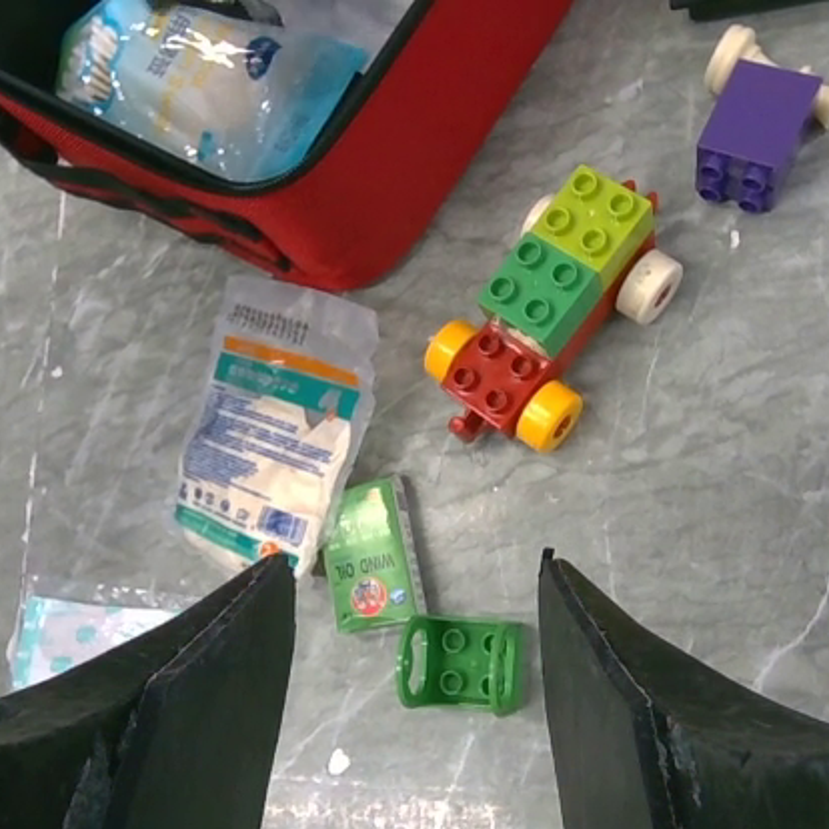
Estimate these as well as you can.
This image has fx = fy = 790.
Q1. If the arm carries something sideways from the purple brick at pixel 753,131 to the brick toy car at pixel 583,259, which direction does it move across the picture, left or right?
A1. left

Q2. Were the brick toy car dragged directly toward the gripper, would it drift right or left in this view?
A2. left

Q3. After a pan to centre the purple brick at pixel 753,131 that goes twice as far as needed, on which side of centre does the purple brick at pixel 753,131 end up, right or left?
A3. left

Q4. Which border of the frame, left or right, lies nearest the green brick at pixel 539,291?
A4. right

